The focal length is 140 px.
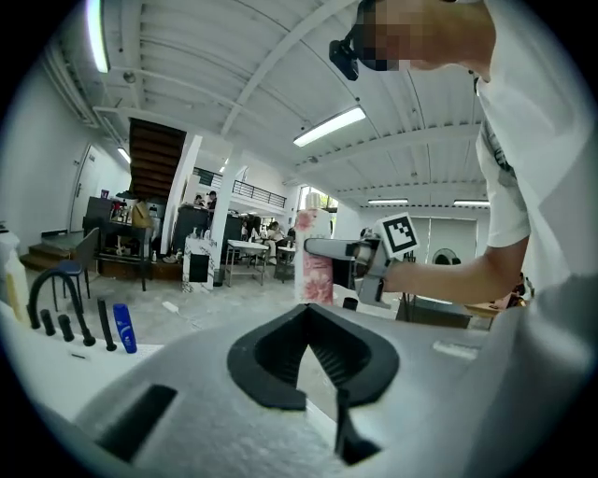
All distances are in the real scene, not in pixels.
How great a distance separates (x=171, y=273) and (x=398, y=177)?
503.2 centimetres

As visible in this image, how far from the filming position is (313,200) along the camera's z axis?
0.261m

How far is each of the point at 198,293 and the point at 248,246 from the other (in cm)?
118.4

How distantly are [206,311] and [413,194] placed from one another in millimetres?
5238

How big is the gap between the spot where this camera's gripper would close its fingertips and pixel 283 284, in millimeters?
3119

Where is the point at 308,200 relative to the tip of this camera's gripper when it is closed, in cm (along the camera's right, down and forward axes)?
(0.7, -12.4, 15.5)

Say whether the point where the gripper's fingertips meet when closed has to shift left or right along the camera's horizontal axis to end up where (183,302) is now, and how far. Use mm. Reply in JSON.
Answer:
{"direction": "left", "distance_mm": 1531}

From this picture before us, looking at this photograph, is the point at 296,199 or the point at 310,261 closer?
the point at 310,261

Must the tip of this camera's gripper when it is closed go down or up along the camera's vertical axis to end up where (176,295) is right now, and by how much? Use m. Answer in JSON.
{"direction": "down", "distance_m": 0.757}

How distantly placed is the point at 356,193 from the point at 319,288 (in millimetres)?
4457

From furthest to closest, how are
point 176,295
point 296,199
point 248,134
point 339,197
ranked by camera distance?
point 296,199 > point 339,197 > point 248,134 > point 176,295

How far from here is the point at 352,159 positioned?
8.769ft

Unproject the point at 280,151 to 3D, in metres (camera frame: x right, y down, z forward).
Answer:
(-0.450, -1.909, 2.845)

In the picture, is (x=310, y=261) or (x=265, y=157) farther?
(x=265, y=157)

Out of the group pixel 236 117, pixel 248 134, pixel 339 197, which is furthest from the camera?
pixel 339 197

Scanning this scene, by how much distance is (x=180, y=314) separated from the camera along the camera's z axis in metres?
1.195

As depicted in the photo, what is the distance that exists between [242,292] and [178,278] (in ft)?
3.737

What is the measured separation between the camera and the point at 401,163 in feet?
7.613

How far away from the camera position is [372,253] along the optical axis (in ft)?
0.699

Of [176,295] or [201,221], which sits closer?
[176,295]

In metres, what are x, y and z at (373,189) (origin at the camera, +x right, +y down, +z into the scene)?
(2.112, -1.406, 3.738)

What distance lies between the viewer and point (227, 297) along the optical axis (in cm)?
190.9

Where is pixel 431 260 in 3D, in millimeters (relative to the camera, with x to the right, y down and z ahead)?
(4410, 814, 3734)

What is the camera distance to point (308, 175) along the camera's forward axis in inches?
141.71

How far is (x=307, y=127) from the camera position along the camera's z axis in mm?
1989

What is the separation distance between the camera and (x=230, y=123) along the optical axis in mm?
1799

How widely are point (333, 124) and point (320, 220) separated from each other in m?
1.948
